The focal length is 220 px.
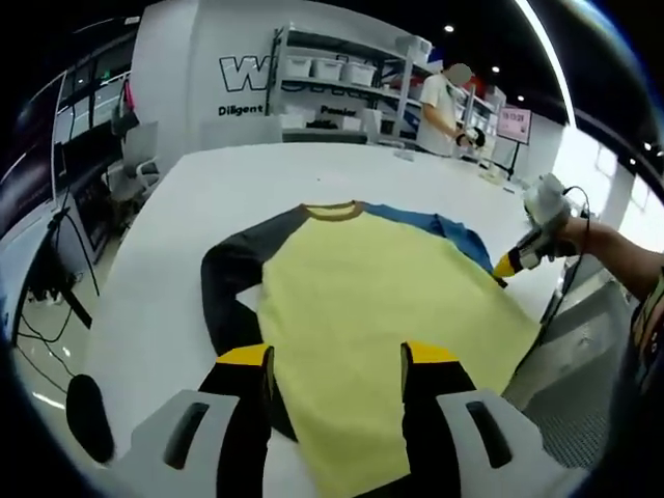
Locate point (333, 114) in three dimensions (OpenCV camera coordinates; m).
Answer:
(-0.041, -1.783, 2.547)

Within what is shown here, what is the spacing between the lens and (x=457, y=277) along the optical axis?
313mm

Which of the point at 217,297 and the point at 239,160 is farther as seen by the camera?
the point at 239,160

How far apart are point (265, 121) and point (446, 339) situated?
1.24 metres

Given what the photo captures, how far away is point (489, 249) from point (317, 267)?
14.95 inches

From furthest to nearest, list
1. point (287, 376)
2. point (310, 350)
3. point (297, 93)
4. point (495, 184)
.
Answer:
point (297, 93), point (495, 184), point (310, 350), point (287, 376)

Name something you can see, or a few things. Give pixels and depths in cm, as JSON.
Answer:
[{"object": "shirt", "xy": [384, 301], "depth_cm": 26.1}]

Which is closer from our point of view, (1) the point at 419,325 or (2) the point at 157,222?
(1) the point at 419,325

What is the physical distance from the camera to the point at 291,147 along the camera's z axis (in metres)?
0.93

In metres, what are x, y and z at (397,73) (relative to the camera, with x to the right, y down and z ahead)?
(0.915, -2.619, 2.417)

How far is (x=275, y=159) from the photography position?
28.92 inches

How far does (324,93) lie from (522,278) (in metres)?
2.90

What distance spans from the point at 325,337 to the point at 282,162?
65.9cm

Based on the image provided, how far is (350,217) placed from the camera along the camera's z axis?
420mm

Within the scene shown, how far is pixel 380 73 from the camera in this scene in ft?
7.79

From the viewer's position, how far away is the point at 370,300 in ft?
0.85

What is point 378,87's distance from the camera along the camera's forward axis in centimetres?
247.5

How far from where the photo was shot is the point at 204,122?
0.83 metres
